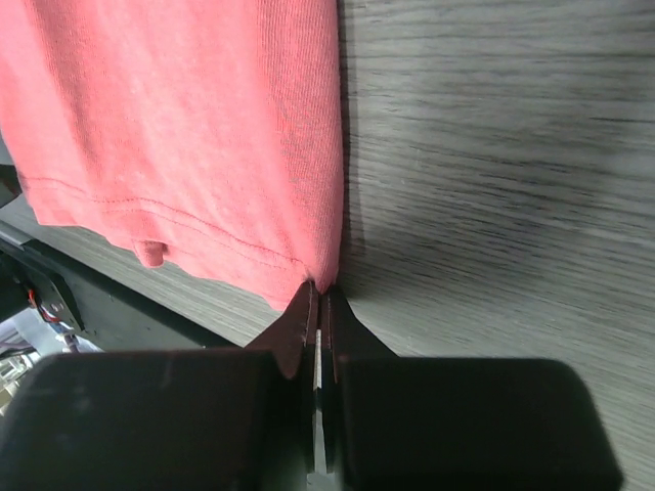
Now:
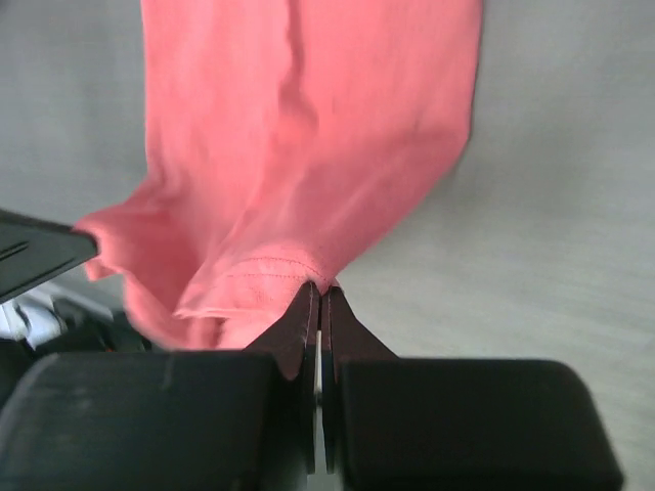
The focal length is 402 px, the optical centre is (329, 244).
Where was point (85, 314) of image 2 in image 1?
[3, 252]
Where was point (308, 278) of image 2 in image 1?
moved
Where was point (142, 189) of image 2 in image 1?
out of view
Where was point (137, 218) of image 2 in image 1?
out of view
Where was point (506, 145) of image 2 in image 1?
out of view
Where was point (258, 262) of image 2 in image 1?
moved
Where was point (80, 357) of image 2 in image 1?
on the gripper
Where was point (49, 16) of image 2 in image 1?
out of view
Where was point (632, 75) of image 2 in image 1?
out of view
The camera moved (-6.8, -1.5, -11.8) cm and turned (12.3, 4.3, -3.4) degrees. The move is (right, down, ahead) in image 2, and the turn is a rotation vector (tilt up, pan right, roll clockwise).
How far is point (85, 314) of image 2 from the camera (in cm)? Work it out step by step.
In image 1: (3, 252)
Lens distortion: small
Without the rotation = (3, 252) rotated by (-12.3, -4.3, 3.4) degrees = (-62, 321)
Shift in x = -62 - 85 = -147 px
Pixels from centre = -62 - 329 = -391 px
Depth = (focal length * move right - pixels from centre * move ahead) / shift = (402 * (-6.8) - (-391) * (-11.8)) / (-147) = (-2733.6 - 4613.8) / (-147) = -7347.4 / (-147) = 50.0 cm
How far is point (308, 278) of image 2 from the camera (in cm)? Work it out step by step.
In image 1: it moved, so can't triangulate
Depth by eye: about 14.0 cm
